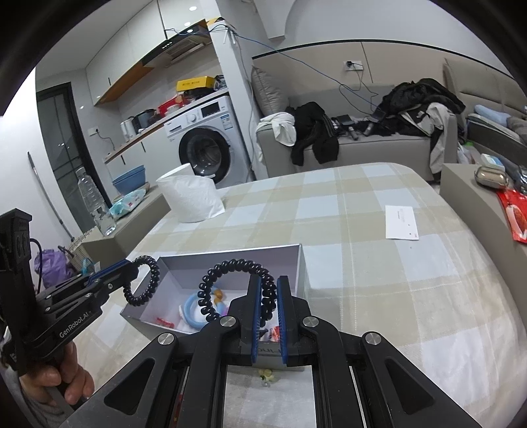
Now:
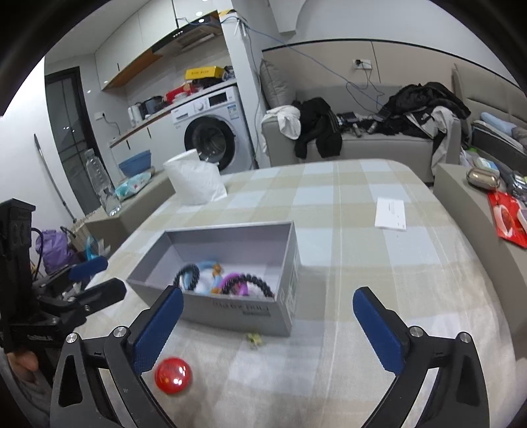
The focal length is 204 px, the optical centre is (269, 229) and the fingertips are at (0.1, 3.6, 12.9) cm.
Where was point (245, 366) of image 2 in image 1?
[257, 404]
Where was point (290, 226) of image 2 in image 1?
[298, 248]
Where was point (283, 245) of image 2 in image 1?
[293, 270]
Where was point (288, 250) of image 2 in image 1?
[299, 276]
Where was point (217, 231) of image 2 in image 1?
[217, 255]
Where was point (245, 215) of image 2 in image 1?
[246, 232]
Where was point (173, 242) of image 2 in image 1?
[169, 268]
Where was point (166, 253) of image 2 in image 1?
[163, 280]
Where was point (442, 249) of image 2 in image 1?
[458, 257]
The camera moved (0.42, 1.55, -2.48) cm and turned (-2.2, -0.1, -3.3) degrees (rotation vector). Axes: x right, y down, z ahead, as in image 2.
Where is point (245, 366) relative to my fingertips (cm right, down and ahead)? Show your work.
In image 1: (257, 404)
Lens distortion: too large to triangulate
Depth: about 15.2 cm
Right of the camera: about -2.2 cm
Down from the camera: about 12.4 cm
From the fingertips = (right, down, depth) - fingertips = (-2.2, 12.4, 15.2) - (0.1, 3.6, 12.9) = (-2.3, 8.8, 2.3) cm
Is that point where the fingertips would close? no
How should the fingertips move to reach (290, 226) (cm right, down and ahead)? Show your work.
In image 1: (298, 248)
Lens distortion: small
Without the rotation = (298, 248) rotated by (2.2, 0.1, 3.3) degrees = (297, 242)
Shift in y = 242 - 226 = 16 px
Pixels from centre = 242 - 229 = 13 px
Depth = (focal length * move down - pixels from centre * move ahead) / shift = (204 * 1.55 - 13 * (-2.48)) / 16 = (316.2 - (-32.24)) / 16 = 348.44 / 16 = 21.8 cm
Right of the camera = (x - centre x) * depth / focal length = (290 - 269) * 21.8 / 204 = 2.2 cm
Down from the camera = (y - centre y) * depth / focal length = (226 - 229) * 21.8 / 204 = -0.3 cm
From the fingertips = (right, down, depth) - fingertips = (2.2, -0.3, 21.8) - (0.1, 3.6, 12.9) = (2.1, -3.9, 8.9) cm
Is that point where the fingertips would close? no
